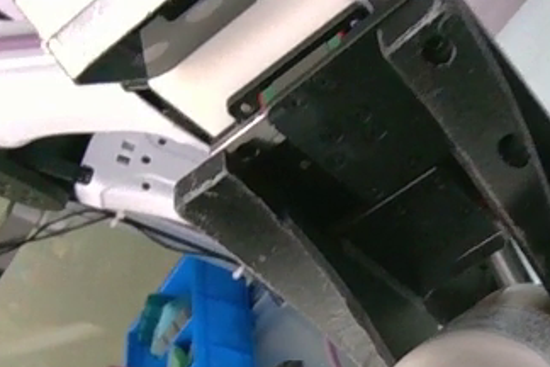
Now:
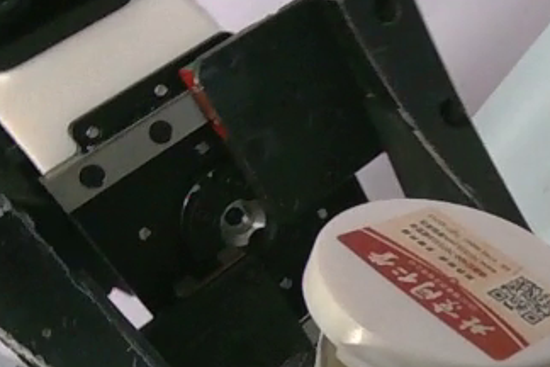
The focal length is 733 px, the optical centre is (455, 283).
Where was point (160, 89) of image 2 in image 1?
moved
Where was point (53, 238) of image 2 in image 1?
moved
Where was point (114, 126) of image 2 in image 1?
moved
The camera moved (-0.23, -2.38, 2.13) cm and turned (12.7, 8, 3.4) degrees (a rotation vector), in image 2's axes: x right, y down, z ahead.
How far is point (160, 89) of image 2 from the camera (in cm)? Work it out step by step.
Same point in image 1: it moved, so can't triangulate
Depth by eye ~ 18.6 cm
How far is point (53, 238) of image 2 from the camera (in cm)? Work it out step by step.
Same point in image 1: it moved, so can't triangulate
Depth by eye ~ 18.2 cm
